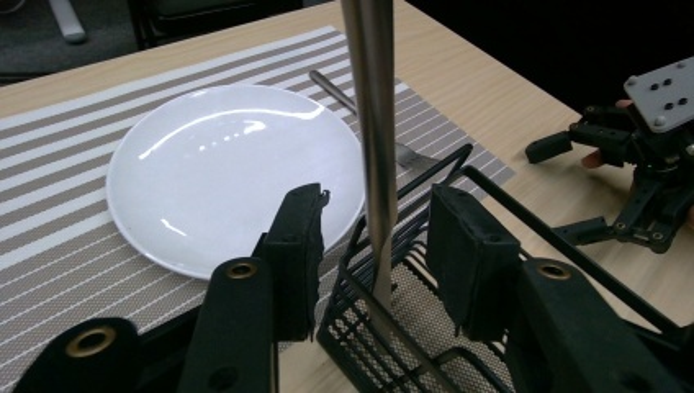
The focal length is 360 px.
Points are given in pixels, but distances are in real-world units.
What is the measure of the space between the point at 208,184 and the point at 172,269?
82mm

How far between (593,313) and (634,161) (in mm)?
309

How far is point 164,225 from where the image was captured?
0.258m

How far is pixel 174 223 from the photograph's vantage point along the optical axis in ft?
0.856

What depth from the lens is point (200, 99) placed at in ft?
1.070

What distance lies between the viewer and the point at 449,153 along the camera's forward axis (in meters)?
0.352

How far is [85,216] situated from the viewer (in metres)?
0.260

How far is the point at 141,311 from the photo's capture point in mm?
227

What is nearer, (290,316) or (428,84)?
(290,316)

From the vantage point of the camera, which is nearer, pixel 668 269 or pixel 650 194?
pixel 650 194

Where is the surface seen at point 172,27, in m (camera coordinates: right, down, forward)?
(-0.421, -0.409, 0.850)

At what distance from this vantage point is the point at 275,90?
1.129 ft

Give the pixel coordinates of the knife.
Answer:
[372,138]

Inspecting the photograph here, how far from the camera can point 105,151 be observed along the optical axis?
29.8cm

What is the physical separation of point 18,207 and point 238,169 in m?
0.157

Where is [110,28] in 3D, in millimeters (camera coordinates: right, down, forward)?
(-972, -690, 1446)

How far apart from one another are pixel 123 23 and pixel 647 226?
183.7cm
